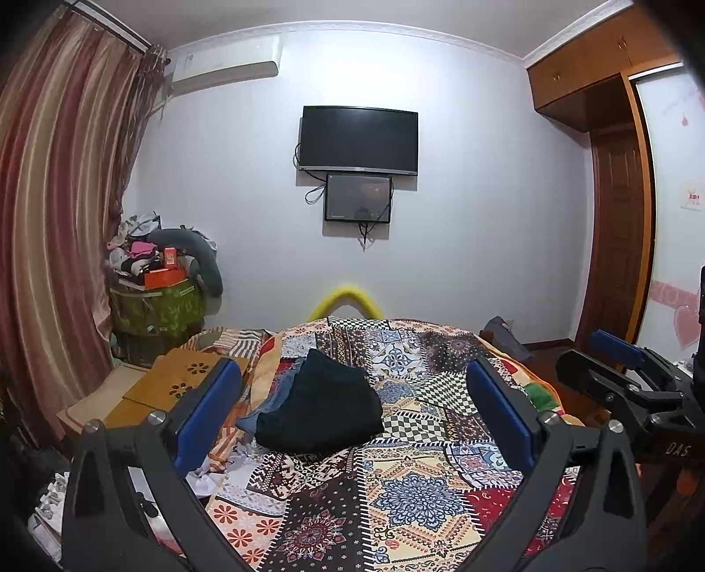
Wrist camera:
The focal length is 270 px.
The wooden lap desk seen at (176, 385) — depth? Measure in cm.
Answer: 64.9 centimeters.
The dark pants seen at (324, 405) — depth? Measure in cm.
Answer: 61.3 centimeters.
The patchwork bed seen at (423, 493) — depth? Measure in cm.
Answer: 29.8 centimeters.
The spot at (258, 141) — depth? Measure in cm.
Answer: 149.9 centimeters.
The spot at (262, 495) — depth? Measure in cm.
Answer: 35.1 centimeters.
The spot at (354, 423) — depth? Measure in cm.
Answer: 50.9 centimeters.
